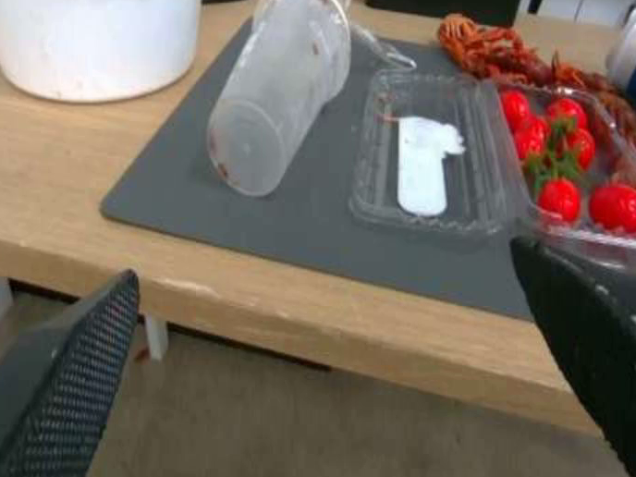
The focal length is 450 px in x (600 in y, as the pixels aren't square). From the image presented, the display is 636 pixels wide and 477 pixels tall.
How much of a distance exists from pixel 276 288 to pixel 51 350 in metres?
0.18

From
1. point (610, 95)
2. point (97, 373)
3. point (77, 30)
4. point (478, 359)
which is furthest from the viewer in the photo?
point (610, 95)

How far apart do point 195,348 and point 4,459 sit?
3.922 ft

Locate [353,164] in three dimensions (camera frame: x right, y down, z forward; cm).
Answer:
(2.7, -4.4, 35.8)

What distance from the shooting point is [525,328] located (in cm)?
26.0

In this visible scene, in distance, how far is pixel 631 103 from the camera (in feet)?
1.70

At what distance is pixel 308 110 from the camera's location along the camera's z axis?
0.32 metres

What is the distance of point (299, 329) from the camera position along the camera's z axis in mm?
241

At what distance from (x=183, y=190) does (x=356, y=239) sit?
12.2 centimetres

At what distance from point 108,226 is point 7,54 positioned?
0.20m

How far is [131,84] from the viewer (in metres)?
0.39

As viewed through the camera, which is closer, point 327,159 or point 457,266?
point 457,266

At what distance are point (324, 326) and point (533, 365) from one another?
109 mm

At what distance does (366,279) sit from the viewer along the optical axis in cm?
26.7

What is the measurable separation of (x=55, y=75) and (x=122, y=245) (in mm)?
178

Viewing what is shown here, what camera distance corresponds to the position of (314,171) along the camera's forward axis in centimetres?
34.5

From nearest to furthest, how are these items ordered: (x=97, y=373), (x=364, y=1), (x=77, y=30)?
(x=97, y=373) → (x=77, y=30) → (x=364, y=1)

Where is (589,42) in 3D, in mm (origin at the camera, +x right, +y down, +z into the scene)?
(405, -221, 699)

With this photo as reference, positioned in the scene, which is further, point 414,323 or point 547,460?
point 547,460

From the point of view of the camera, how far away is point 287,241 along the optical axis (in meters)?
0.28

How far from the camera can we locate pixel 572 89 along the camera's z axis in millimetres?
445

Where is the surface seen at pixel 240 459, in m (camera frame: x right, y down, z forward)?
(-0.178, 0.380, 1.022)

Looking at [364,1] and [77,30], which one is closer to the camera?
[77,30]
